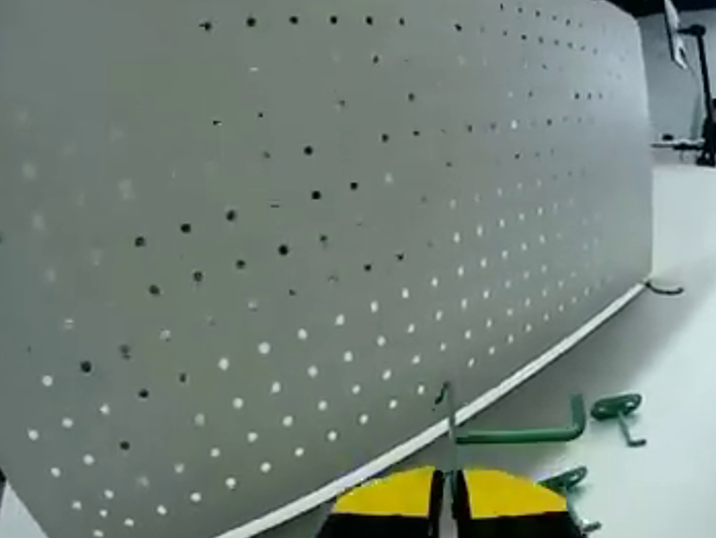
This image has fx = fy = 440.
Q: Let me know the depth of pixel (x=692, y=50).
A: 3261 mm
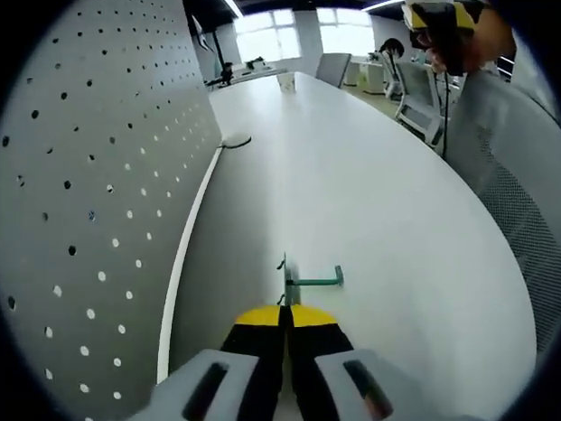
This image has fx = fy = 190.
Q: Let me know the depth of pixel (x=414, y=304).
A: 99 mm
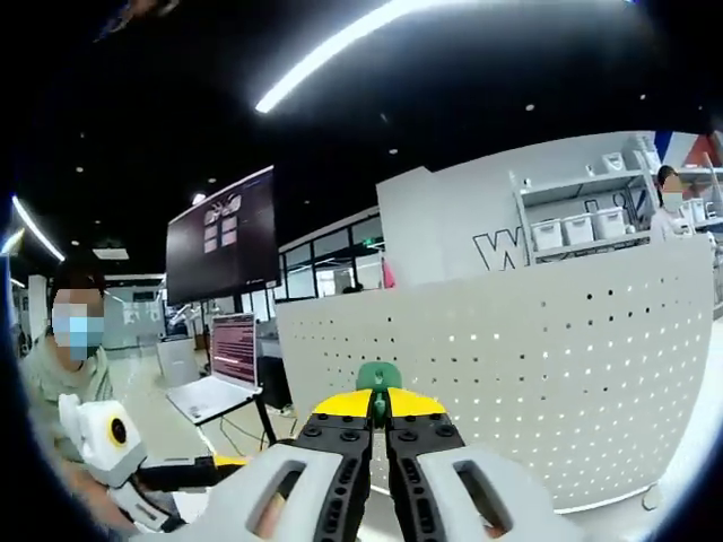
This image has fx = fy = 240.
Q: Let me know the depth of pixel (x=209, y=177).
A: 2244 mm
